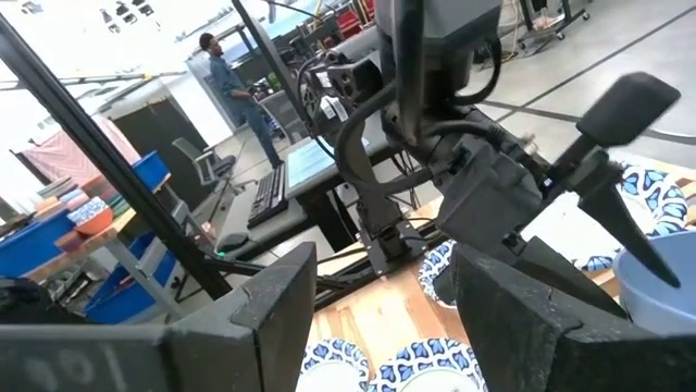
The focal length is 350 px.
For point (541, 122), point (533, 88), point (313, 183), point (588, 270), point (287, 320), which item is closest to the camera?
point (287, 320)

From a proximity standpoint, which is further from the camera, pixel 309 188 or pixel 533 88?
pixel 533 88

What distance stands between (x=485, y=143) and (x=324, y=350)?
21.23 inches

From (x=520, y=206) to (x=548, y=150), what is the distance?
2.74 metres

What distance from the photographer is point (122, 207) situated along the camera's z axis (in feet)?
8.46

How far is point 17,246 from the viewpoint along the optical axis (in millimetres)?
2227

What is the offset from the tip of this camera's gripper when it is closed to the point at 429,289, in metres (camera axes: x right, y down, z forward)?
(0.131, 0.153, 0.564)

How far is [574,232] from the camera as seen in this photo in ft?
1.33

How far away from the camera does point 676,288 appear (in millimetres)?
233

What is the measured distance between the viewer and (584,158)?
213 millimetres

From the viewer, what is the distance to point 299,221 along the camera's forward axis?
1172 millimetres

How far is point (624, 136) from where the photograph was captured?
0.20 metres

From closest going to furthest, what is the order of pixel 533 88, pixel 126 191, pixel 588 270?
pixel 588 270 < pixel 126 191 < pixel 533 88

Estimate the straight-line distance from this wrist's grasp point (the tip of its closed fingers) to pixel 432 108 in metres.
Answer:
0.16

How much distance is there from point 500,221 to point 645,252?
9.7 cm

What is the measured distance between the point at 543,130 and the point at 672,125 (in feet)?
2.71

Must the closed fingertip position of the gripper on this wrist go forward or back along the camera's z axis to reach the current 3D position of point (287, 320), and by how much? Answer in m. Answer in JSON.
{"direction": "back", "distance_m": 0.032}

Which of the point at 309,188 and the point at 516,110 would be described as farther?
the point at 516,110

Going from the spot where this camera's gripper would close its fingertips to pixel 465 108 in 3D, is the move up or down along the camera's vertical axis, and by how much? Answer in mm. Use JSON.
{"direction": "up", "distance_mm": 80}

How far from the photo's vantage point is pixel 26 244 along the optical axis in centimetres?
224.0

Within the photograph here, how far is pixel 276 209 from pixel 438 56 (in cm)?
113.1

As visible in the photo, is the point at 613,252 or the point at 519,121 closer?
the point at 613,252

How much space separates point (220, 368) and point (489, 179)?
20.2cm

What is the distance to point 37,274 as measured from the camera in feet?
7.38

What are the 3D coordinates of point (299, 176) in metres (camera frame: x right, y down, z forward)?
(-0.187, -0.075, 1.205)

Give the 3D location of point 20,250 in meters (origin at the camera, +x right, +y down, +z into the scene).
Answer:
(-2.142, 0.332, 2.238)

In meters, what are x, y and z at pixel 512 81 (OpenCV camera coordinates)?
(1.808, -1.346, 4.019)
